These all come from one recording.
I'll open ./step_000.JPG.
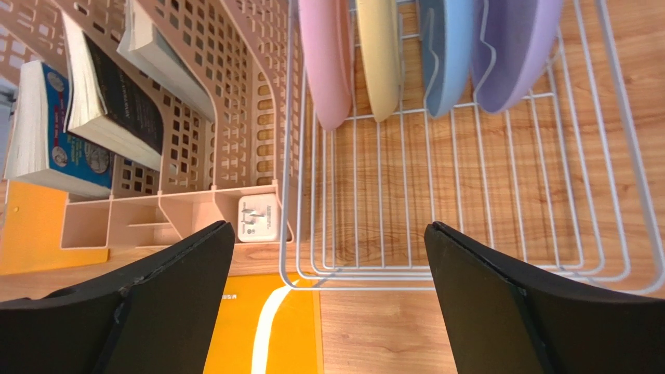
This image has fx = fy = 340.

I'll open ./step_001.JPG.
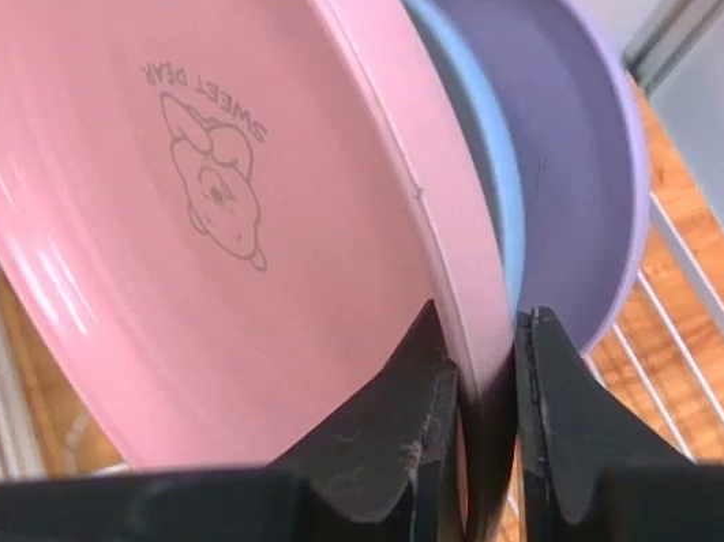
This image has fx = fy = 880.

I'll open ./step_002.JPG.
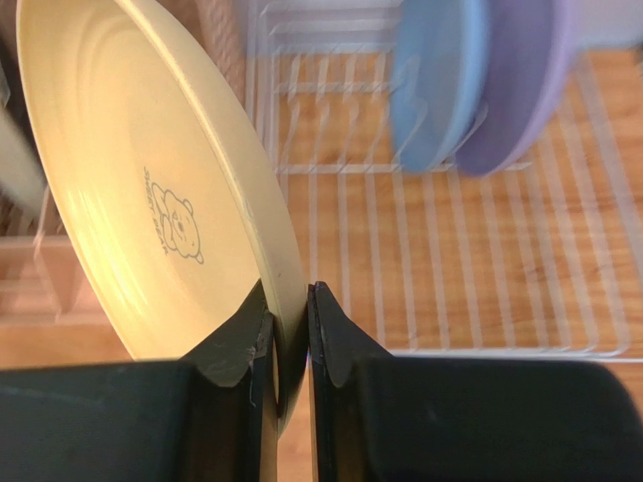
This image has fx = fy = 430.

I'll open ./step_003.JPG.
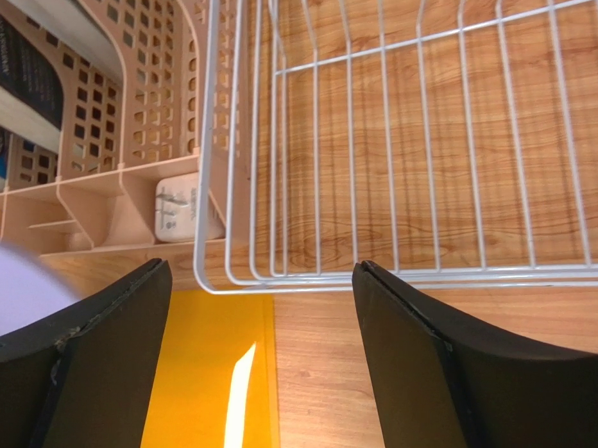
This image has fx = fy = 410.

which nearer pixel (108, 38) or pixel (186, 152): pixel (108, 38)
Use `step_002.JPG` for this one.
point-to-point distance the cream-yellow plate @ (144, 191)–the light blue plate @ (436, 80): 28.0 centimeters
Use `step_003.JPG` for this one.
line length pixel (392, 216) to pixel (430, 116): 9.1 centimeters
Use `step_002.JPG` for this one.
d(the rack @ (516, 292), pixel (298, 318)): 38.1 centimeters
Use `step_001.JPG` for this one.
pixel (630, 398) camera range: 49.5 centimeters
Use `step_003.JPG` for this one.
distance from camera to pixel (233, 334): 38.0 centimeters
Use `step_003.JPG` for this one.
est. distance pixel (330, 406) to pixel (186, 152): 28.2 centimeters
